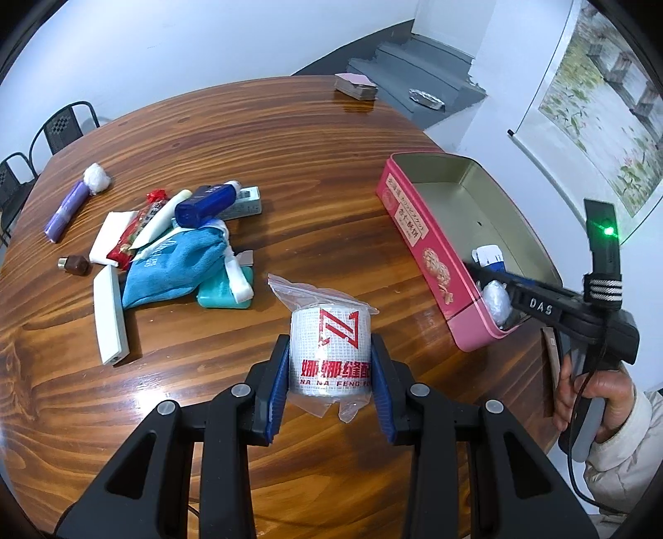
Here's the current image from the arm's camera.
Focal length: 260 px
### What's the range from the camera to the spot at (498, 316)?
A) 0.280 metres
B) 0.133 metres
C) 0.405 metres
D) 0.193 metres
D

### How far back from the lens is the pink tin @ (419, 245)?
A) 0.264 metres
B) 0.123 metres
A

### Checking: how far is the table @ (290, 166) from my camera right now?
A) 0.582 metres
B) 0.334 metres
B

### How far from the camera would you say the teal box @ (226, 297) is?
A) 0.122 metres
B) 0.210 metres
B

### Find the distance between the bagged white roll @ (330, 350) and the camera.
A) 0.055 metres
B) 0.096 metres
B

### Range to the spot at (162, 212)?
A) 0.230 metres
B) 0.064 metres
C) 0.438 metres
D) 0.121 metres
A

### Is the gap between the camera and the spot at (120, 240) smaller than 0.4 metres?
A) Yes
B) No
A

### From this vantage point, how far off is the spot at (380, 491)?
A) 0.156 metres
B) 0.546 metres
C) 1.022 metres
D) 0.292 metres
A

